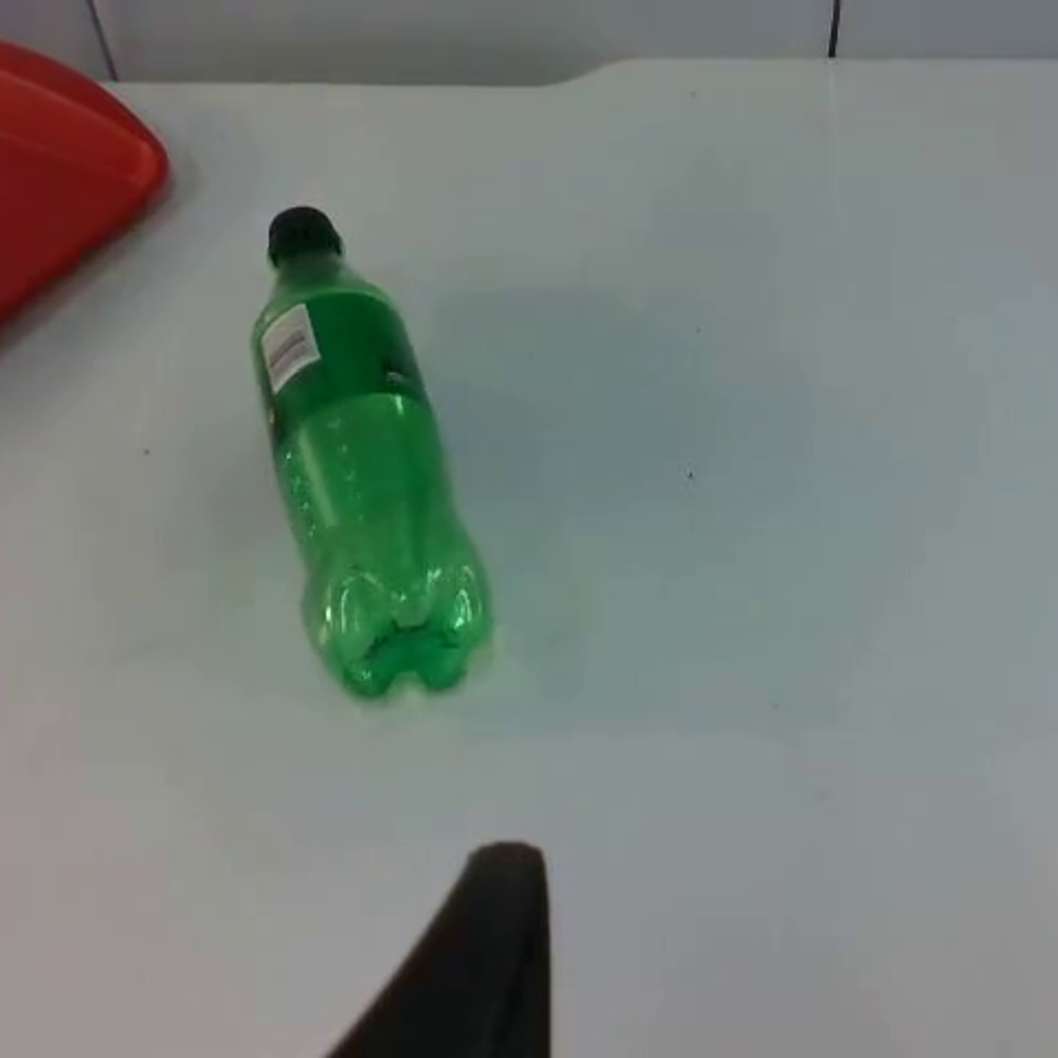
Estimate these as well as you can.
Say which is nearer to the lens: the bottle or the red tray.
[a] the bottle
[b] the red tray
a
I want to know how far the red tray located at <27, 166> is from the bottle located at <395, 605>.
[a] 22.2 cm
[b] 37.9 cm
b
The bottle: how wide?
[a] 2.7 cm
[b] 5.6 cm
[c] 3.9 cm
b
